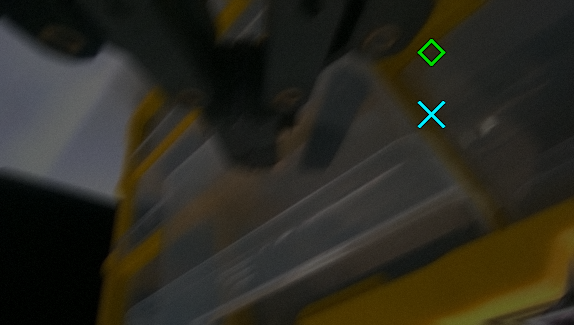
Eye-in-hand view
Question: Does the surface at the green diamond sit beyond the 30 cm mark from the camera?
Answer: Nope.

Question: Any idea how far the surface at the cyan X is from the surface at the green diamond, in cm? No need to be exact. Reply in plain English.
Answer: It's about 3 cm.

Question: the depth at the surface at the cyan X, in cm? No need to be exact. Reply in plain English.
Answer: Approximately 12 cm.

